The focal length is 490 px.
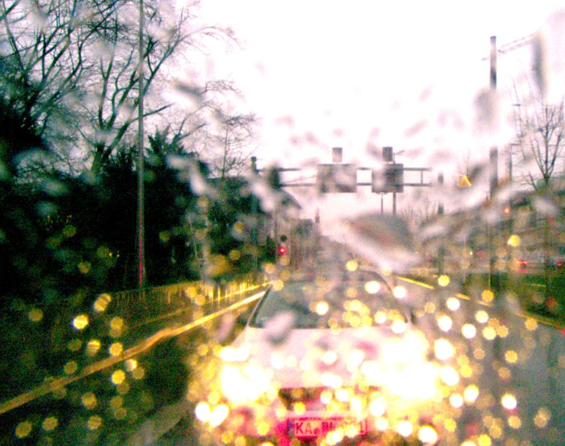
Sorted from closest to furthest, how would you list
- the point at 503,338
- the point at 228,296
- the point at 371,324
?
the point at 371,324 < the point at 503,338 < the point at 228,296

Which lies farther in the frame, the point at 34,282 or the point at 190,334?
the point at 190,334

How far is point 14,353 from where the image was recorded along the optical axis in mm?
7218

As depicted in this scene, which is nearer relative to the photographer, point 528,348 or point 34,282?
point 528,348

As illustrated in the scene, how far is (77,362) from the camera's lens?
8.16 metres

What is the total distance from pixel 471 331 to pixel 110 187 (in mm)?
16335

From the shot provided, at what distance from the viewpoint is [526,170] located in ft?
43.3

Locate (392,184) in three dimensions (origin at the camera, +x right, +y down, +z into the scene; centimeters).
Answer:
(662, -224, 2830)

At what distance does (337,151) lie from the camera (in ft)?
95.9

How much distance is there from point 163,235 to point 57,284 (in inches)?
307

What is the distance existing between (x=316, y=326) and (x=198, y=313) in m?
8.81

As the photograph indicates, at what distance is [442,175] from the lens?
28.0 m

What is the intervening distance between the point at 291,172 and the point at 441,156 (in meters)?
8.88

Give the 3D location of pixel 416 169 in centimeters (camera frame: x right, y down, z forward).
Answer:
(803, -313, 2814)

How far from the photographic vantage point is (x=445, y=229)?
27.8 m

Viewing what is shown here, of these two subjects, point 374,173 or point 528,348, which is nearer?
point 528,348

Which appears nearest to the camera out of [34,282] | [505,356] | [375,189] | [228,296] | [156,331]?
[505,356]

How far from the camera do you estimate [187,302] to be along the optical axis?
48.3 ft

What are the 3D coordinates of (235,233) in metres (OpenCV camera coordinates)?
(-3.16, 0.82, 36.32)

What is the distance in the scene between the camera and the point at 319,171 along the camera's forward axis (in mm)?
29306

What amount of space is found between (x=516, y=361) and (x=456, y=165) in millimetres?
17887

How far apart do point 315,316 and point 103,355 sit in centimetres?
499

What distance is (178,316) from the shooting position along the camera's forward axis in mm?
13897
